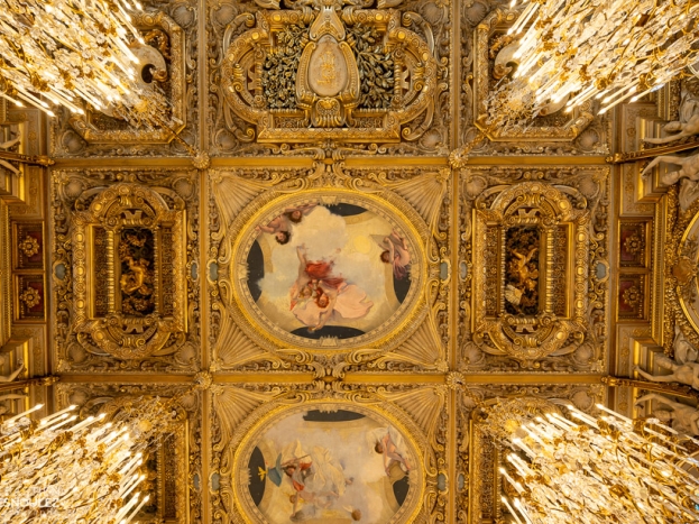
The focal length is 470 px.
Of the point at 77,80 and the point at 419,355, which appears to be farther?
the point at 419,355

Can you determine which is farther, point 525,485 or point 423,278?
point 423,278

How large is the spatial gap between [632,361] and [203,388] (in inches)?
335

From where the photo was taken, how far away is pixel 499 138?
29.9 ft

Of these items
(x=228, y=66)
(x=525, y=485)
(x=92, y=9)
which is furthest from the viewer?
(x=228, y=66)

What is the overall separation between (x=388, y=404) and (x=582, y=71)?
22.1ft

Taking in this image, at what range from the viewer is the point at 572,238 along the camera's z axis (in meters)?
9.32

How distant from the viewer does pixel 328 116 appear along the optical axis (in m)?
8.97

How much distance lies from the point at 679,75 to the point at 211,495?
11.6m

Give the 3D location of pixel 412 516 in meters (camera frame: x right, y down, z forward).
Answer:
(1.28, 5.19, 9.64)

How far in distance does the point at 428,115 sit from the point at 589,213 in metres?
3.65

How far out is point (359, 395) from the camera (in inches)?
375

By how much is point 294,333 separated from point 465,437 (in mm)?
4040

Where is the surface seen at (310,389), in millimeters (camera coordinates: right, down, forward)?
(-799, 2587, 9486)

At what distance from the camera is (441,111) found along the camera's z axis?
9.20 m

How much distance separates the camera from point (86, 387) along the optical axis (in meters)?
9.28

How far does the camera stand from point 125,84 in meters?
6.72

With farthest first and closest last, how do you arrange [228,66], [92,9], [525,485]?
[228,66] > [525,485] > [92,9]

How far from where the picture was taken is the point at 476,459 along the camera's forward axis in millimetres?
9588

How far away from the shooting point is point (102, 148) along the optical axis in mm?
9039

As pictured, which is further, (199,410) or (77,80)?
(199,410)

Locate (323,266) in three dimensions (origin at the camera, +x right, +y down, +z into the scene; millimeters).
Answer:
(-516, 88, 9300)

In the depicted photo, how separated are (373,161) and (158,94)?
4155 millimetres
